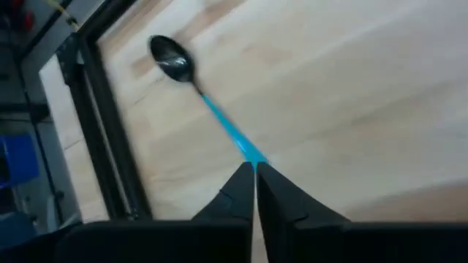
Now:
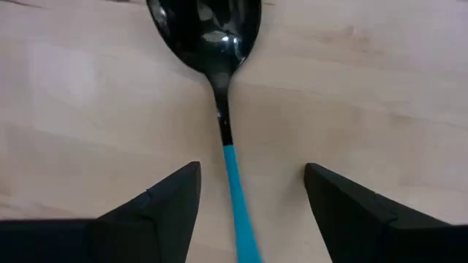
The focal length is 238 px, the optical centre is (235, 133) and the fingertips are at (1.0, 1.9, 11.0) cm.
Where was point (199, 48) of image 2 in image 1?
[178, 75]
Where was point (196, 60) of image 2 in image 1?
[180, 78]
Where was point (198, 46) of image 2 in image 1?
[177, 74]
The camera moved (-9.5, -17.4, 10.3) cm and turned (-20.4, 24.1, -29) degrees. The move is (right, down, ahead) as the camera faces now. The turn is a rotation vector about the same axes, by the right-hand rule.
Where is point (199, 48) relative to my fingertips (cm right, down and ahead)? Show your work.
Match in image 1: (178, 75)
Lens distortion: small
With the camera's turn undone = (178, 75) rotated by (20.4, -24.1, 29) degrees = (112, -115)
Disparity in y = -115 - 48 = -163 px
Pixels from centre = -115 - 133 = -248 px
Depth = (focal length · move down - pixels from centre · move ahead) / disparity = (238 · (-17.4) - (-248) · 10.3) / (-163) = (-4141.2 - (-2554.4)) / (-163) = -1586.8 / (-163) = 9.7 cm
Right of the camera = (x - centre x) · depth / focal length = (199 - 235) · 9.7 / 238 = -1.5 cm
Down from the camera = (y - centre y) · depth / focal length = (48 - 133) · 9.7 / 238 = -3.5 cm
Offset = (right, down, depth) - fingertips = (-1.5, -3.5, 9.7) - (1.0, 1.9, 11.0) = (-2.5, -5.4, -1.3) cm
Is that point where the fingertips would close? no
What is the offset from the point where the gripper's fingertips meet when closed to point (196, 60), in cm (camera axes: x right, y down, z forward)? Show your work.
Match in image 1: (180, 78)
Lens distortion: small
With the camera's turn undone = (180, 78) rotated by (20.4, -24.1, 29) degrees = (113, -108)
Disparity in y = -108 - 60 = -168 px
Pixels from centre = -108 - 133 = -241 px
Depth = (focal length · move down - pixels from centre · move ahead) / disparity = (238 · (-17.4) - (-241) · 10.3) / (-168) = (-4141.2 - (-2482.3)) / (-168) = -1658.9 / (-168) = 9.9 cm
Right of the camera = (x - centre x) · depth / focal length = (196 - 235) · 9.9 / 238 = -1.6 cm
Down from the camera = (y - centre y) · depth / focal length = (60 - 133) · 9.9 / 238 = -3.0 cm
Offset = (right, down, depth) - fingertips = (-1.6, -3.0, 9.9) - (1.0, 1.9, 11.0) = (-2.6, -4.9, -1.1) cm
Is that point where the fingertips would close? no
